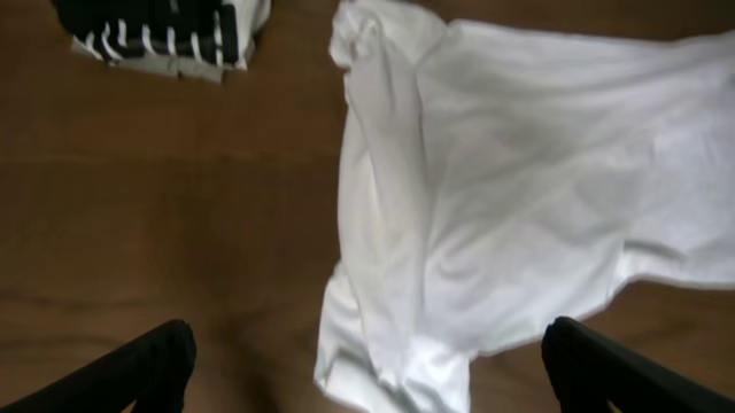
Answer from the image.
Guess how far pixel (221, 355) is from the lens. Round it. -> 0.42 metres
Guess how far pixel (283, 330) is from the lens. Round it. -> 0.42 metres
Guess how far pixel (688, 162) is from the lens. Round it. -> 0.40 metres
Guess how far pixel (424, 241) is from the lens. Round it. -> 0.41 metres
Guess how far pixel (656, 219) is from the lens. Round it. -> 0.39 metres
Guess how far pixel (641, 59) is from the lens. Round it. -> 0.45 metres
